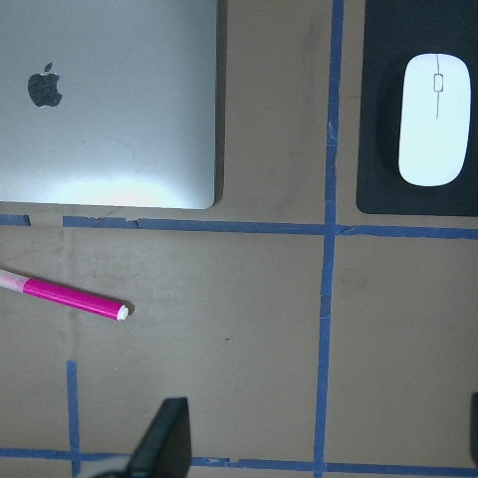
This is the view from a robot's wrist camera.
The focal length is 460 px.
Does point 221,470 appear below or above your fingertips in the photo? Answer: Below.
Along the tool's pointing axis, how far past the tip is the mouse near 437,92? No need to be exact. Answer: 10 inches forward.
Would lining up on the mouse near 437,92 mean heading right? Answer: yes
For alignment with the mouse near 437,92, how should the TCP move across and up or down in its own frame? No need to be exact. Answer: 4 inches right / 6 inches up.
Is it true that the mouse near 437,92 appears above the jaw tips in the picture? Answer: Yes.
